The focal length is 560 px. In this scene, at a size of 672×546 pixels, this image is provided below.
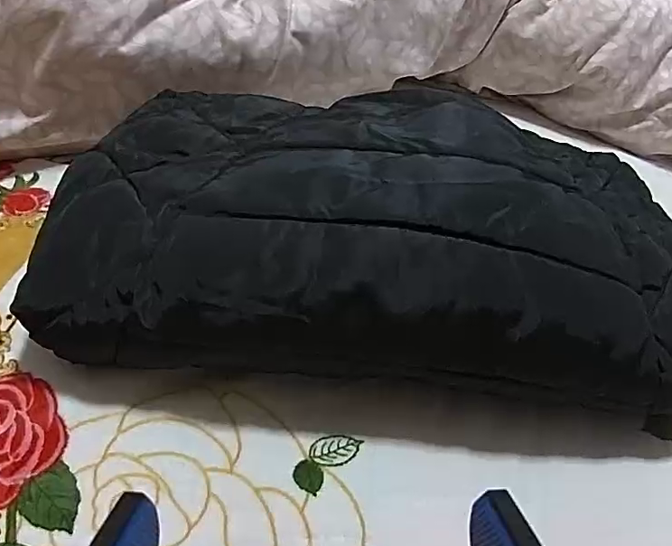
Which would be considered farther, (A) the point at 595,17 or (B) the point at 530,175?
(A) the point at 595,17

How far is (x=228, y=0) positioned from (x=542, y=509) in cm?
51.6

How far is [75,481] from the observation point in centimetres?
27.2

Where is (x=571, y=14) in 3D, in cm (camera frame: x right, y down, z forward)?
(30.9, -35.0, 63.5)

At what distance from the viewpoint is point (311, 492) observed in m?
0.29

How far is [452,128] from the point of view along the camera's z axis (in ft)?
1.27

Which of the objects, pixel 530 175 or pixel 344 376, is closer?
pixel 344 376

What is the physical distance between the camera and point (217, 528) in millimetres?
268

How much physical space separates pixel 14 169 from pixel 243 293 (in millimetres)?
365

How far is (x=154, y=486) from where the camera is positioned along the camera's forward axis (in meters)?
0.28

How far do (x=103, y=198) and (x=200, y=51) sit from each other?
225 millimetres

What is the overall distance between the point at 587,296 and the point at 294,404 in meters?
0.19

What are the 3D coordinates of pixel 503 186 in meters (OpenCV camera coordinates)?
(0.105, -0.056, 0.337)

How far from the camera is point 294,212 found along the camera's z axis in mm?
319

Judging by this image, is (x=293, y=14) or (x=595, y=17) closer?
(x=293, y=14)

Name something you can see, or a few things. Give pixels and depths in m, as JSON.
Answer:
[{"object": "bed", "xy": [410, 528], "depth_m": 0.284}]

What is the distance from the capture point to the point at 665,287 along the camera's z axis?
1.142 ft

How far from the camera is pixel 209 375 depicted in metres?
0.34
